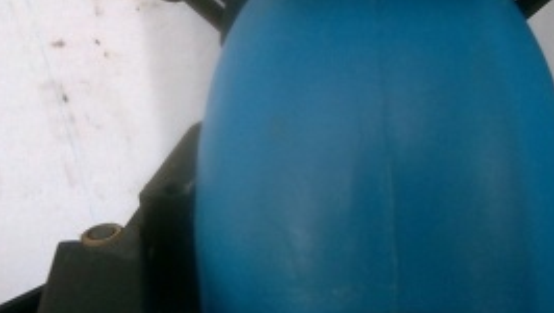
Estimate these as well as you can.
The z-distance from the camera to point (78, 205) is 11.9 inches.
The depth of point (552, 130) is 2.6 inches.
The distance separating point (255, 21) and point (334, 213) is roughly 1.3 inches.
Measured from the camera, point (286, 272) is 2.5 inches away.
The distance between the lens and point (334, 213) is 2.4 inches.
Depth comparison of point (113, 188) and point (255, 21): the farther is point (113, 188).
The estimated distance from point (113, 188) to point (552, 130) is 10.7 inches.
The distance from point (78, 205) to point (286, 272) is 10.7 inches.
